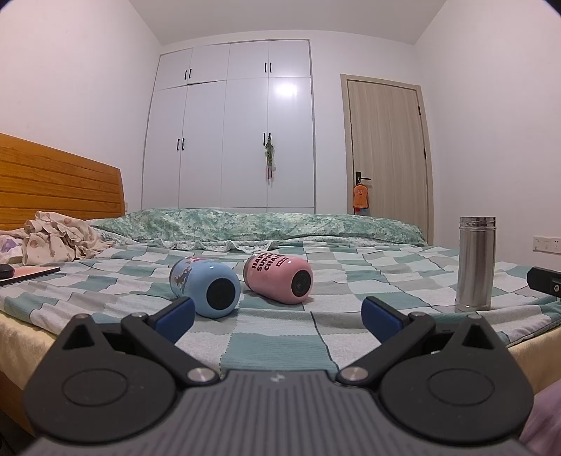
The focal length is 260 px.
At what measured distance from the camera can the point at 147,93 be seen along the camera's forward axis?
228.4 centimetres

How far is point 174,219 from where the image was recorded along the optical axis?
1302 mm

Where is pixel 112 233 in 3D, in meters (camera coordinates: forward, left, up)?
(1.122, 0.839, 0.005)

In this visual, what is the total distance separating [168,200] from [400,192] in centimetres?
227.0

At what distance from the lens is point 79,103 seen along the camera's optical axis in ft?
4.342

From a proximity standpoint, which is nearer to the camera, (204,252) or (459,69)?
(204,252)

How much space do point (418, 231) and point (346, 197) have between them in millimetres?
1129

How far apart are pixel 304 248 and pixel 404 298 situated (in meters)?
0.664

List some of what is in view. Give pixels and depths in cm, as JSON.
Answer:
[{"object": "blue cup", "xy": [205, 287], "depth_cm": 34.1}, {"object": "pink cup", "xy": [279, 279], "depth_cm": 41.8}, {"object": "checked sheet", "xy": [274, 347], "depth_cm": 25.4}]

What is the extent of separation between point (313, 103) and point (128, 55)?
1.926 meters

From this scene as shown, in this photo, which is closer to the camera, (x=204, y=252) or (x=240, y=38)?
(x=204, y=252)

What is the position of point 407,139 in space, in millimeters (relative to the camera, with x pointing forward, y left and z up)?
(2317, -1296, 960)

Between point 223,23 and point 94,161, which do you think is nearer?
point 94,161

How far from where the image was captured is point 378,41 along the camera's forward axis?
228.0 centimetres

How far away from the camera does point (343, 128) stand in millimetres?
2334

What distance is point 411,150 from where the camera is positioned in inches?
91.36

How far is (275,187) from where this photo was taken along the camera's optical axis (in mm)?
2370

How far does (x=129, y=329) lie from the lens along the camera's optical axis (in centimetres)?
7.8
